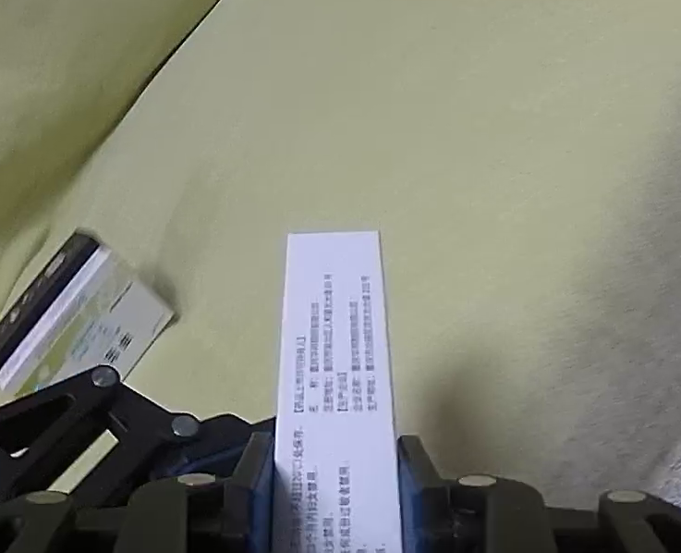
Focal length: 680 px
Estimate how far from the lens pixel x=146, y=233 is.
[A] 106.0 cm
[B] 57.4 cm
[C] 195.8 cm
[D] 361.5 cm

B

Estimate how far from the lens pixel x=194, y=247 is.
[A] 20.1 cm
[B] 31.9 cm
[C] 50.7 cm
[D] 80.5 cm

C

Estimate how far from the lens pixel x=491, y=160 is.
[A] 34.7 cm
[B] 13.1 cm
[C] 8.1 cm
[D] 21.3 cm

A

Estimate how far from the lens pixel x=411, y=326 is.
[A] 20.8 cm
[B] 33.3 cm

B

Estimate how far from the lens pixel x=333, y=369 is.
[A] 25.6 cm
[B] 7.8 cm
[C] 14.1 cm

C

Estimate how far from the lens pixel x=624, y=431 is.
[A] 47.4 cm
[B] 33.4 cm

B

